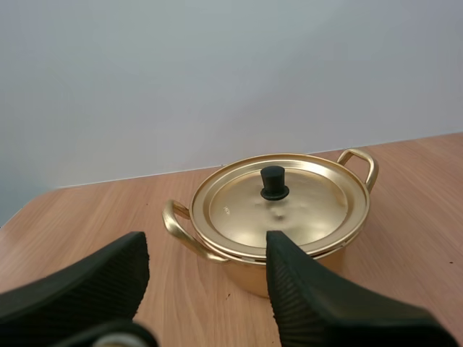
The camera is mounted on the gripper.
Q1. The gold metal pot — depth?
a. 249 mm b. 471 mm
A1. a. 249 mm

